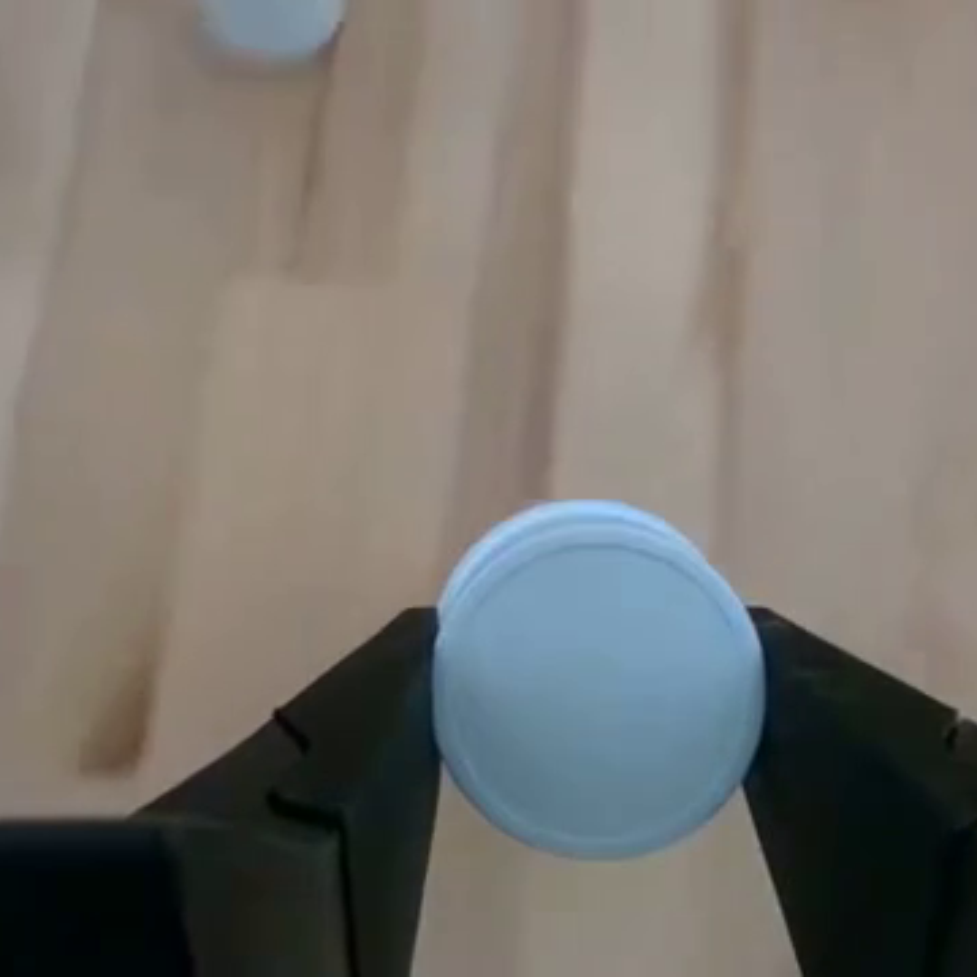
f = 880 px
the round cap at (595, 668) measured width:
3 centimetres.
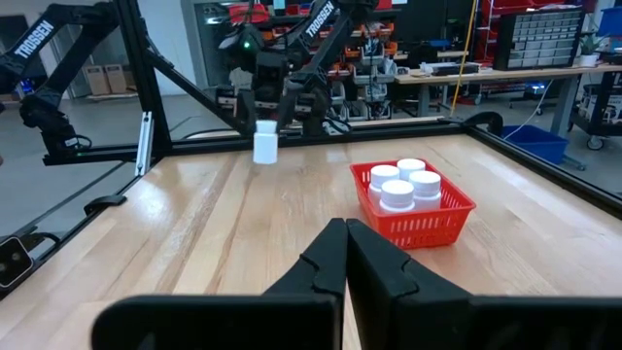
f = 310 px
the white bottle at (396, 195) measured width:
4 centimetres.
